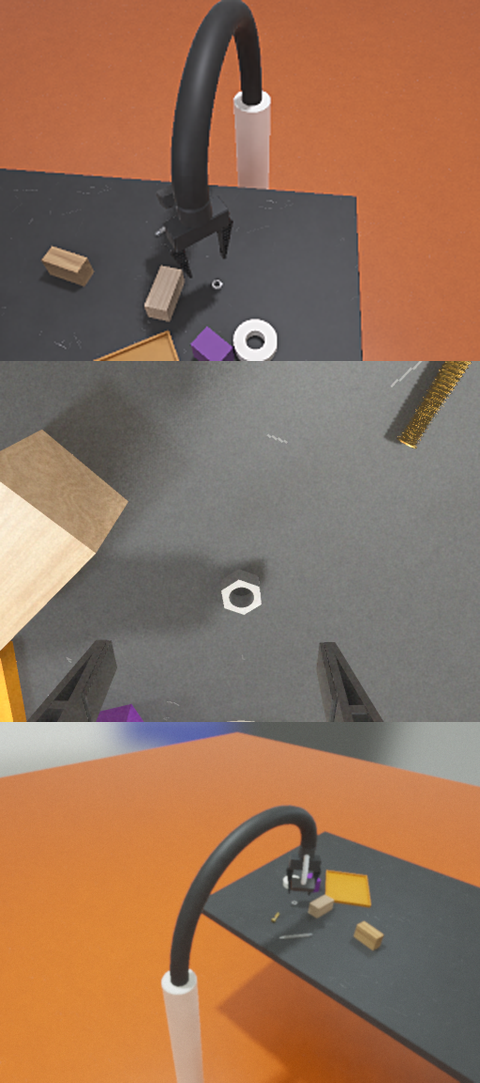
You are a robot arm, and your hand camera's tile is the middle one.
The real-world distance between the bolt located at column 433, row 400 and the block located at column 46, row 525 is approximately 127 millimeters.
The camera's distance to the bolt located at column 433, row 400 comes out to 126 millimeters.
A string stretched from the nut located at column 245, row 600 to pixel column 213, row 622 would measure 22 millimeters.
